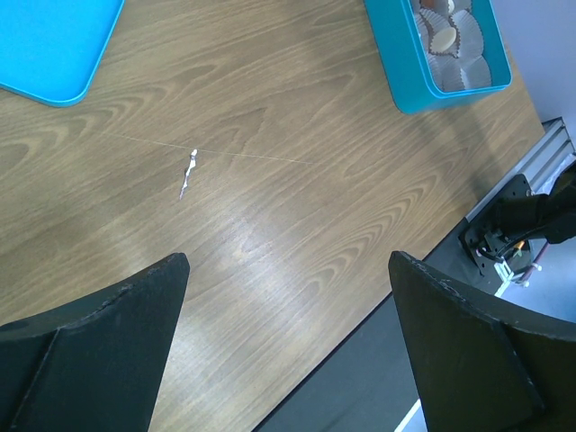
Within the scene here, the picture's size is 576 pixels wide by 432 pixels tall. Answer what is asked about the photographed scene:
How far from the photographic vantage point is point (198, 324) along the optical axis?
300 mm

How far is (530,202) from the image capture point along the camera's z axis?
45.6cm

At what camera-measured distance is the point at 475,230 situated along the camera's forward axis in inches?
18.90

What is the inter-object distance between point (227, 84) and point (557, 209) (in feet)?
1.34

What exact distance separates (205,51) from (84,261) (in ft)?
0.72

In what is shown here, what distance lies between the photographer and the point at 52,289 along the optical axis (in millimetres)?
254

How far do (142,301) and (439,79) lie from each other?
46.7 cm

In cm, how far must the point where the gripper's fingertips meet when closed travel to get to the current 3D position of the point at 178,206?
18.4

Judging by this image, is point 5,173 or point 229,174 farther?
point 229,174

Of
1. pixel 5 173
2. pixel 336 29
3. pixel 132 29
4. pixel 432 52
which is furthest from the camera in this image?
pixel 432 52

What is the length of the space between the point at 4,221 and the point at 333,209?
11.20 inches

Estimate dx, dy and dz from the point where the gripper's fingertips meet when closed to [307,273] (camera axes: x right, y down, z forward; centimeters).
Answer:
(1.8, 3.8, 20.8)

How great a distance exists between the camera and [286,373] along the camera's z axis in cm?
33.3

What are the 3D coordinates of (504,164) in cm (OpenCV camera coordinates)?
(34.1, -8.7, 55.8)

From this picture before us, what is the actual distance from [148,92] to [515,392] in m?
0.33

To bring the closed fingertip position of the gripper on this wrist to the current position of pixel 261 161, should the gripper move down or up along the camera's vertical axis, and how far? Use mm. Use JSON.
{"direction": "up", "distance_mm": 74}

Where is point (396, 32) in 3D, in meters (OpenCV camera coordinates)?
(0.127, -0.224, 0.420)

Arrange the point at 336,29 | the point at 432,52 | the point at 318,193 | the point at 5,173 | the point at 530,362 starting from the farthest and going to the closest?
1. the point at 432,52
2. the point at 336,29
3. the point at 318,193
4. the point at 5,173
5. the point at 530,362

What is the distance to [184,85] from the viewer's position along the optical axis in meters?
0.32

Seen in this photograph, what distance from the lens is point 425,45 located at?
0.45 metres

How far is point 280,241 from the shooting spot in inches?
13.67

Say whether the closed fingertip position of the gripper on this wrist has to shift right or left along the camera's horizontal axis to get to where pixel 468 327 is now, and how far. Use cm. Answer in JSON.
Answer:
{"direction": "right", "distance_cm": 4.5}

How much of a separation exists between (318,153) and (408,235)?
15.5cm

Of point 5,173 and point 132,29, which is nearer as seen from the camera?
point 5,173

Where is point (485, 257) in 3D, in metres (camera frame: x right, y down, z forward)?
(0.268, 0.054, 0.481)

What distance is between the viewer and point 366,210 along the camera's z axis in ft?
1.33

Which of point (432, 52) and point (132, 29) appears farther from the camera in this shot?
point (432, 52)
